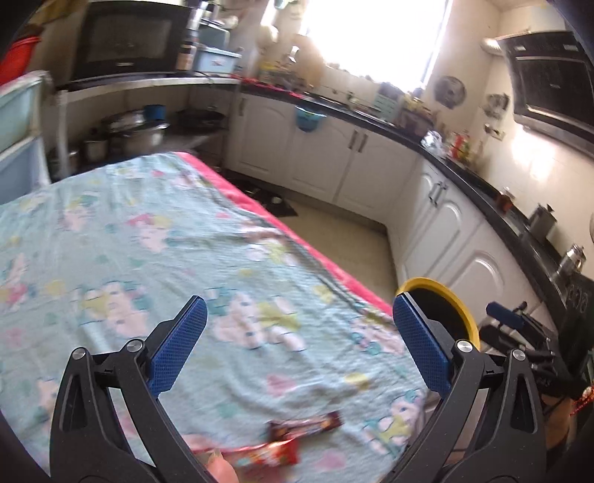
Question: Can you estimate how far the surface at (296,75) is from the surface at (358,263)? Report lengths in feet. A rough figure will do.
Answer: 5

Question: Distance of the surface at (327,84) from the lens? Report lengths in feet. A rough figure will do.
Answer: 5

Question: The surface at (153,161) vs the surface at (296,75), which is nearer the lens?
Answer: surface at (153,161)

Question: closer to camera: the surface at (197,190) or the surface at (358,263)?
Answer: surface at (197,190)

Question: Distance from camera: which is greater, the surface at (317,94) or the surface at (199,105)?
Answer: surface at (317,94)

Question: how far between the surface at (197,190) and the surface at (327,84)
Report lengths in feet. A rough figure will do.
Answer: 6

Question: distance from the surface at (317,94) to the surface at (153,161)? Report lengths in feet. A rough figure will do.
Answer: 5

